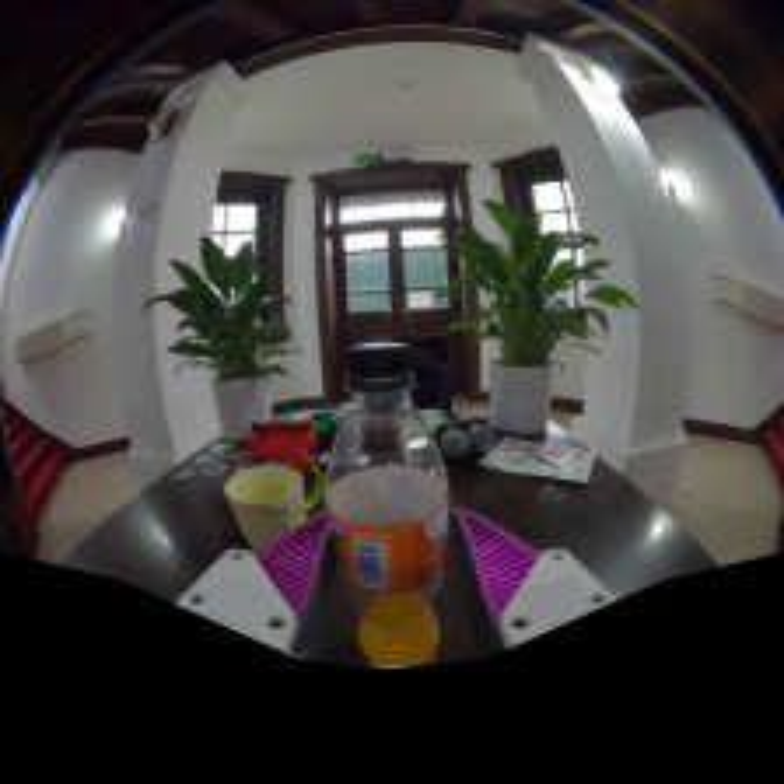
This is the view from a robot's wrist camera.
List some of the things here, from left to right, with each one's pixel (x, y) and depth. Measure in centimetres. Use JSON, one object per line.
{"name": "potted green plant", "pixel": [225, 330], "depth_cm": 62.8}
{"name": "yellow mug", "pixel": [267, 502], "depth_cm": 27.4}
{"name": "red box", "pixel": [285, 439], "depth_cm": 57.7}
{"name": "wooden door", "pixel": [393, 281], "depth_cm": 362.0}
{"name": "gray ball", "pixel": [453, 442], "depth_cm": 54.5}
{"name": "gray ball", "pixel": [481, 435], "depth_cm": 56.2}
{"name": "magazine", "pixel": [509, 456], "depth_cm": 55.5}
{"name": "potted green plant", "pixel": [537, 295], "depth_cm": 65.5}

